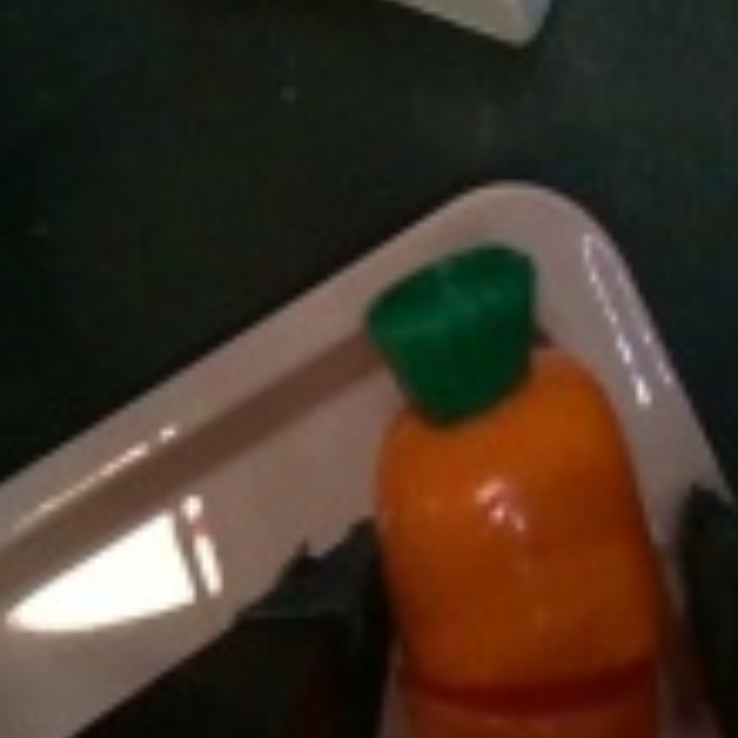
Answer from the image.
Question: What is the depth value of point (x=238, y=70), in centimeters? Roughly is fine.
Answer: About 15 cm

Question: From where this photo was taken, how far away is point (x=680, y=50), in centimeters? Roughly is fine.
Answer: About 14 cm

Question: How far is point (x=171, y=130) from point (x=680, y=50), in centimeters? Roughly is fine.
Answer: About 7 cm

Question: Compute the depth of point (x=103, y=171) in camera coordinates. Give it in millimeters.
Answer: About 154 mm

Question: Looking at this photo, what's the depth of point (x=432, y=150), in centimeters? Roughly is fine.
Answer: About 15 cm

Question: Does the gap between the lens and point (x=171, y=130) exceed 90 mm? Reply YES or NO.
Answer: YES

